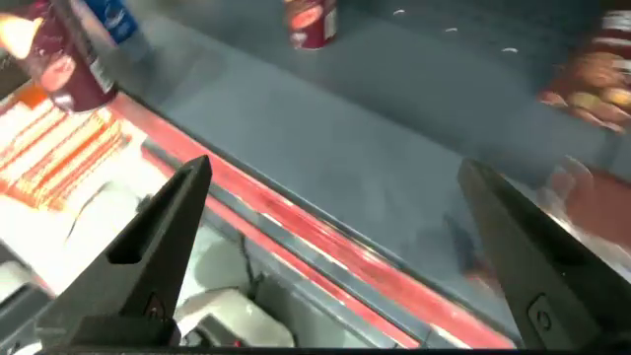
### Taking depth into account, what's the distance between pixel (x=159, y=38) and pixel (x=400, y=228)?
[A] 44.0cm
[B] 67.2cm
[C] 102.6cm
A

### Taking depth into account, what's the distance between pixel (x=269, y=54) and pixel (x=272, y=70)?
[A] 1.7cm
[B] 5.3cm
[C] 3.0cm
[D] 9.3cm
C

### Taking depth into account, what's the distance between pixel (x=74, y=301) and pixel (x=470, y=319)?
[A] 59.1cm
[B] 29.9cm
B

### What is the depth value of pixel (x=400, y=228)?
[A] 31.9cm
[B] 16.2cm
A

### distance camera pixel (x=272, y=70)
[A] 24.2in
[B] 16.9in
B

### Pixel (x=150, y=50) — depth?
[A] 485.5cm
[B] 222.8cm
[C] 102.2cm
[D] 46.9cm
D

